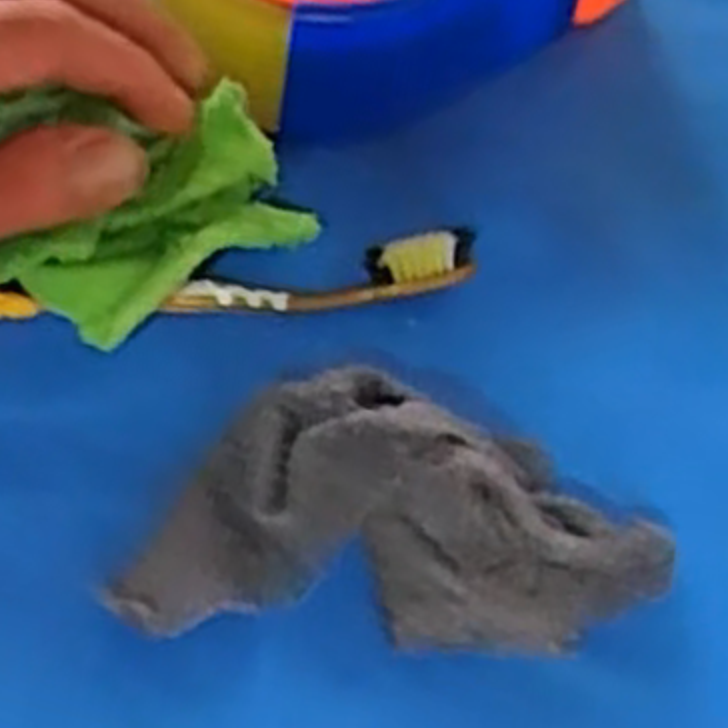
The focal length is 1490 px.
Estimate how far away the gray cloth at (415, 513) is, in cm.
37.9
